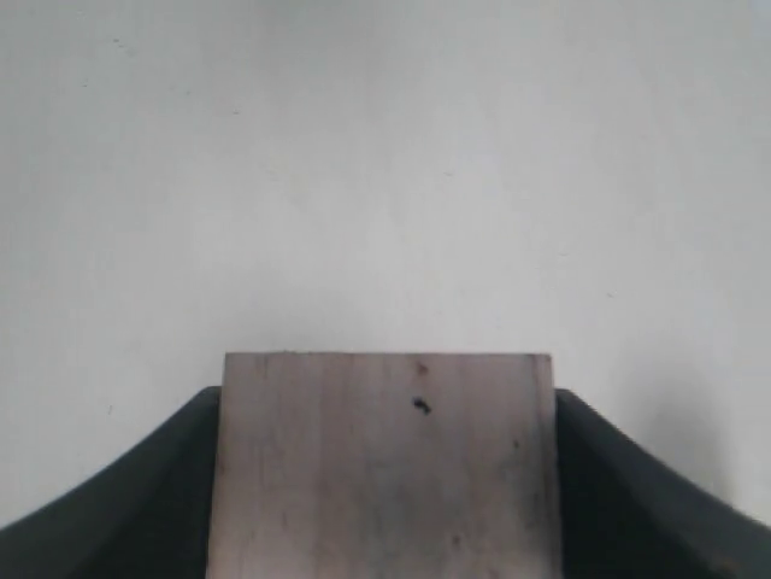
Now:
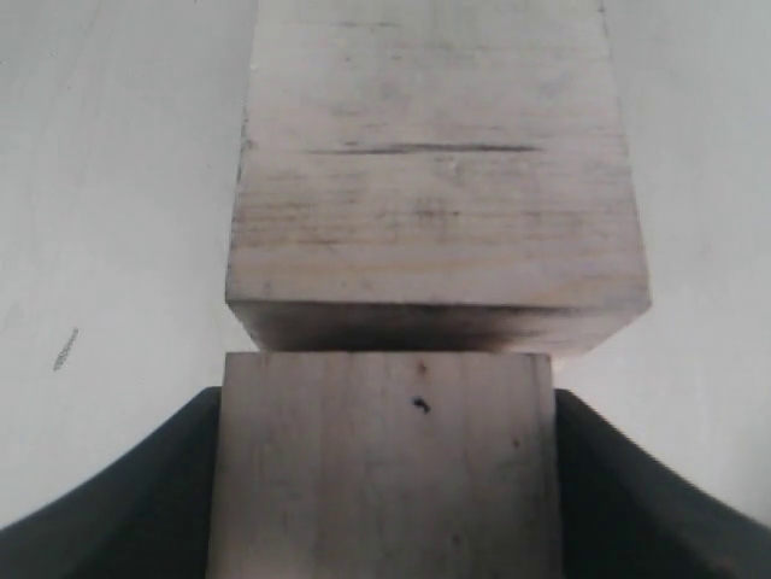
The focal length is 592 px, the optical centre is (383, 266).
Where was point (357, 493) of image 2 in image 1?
moved
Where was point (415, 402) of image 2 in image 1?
moved
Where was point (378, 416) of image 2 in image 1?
moved
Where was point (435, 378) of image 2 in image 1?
moved
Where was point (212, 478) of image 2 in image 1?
on the gripper
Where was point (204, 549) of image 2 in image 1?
on the gripper
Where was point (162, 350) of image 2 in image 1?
out of view
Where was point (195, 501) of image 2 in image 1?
on the gripper
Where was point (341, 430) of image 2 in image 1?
moved
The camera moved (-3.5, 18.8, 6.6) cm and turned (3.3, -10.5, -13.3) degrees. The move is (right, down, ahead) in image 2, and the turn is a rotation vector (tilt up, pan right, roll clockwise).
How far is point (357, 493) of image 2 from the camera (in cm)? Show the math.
Match in image 1: it moved, so can't triangulate
Estimated depth ~ 9.0 cm
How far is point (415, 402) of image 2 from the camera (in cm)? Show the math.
Match in image 1: it moved, so can't triangulate
Estimated depth ~ 9.6 cm
